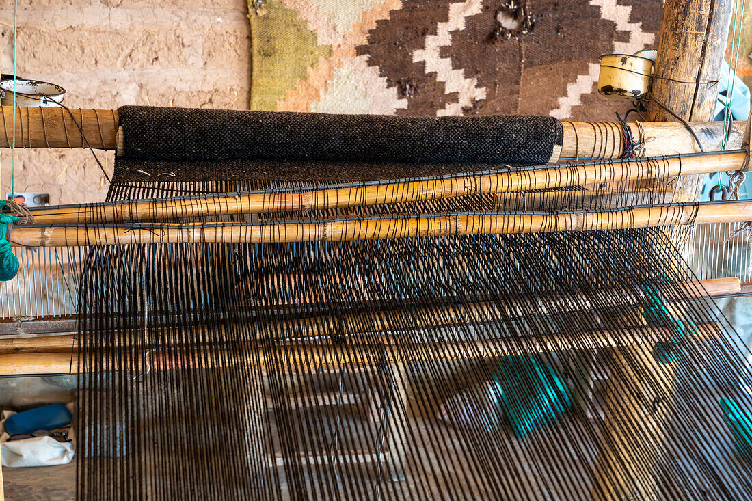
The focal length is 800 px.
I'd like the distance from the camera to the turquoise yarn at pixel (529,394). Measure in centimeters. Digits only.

156.1

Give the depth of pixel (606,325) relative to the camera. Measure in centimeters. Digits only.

167.1

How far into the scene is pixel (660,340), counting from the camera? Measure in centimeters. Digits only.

168.0

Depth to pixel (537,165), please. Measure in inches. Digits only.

68.4

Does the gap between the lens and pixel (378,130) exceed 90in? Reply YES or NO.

NO

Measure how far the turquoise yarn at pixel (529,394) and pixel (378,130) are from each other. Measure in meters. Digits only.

0.622

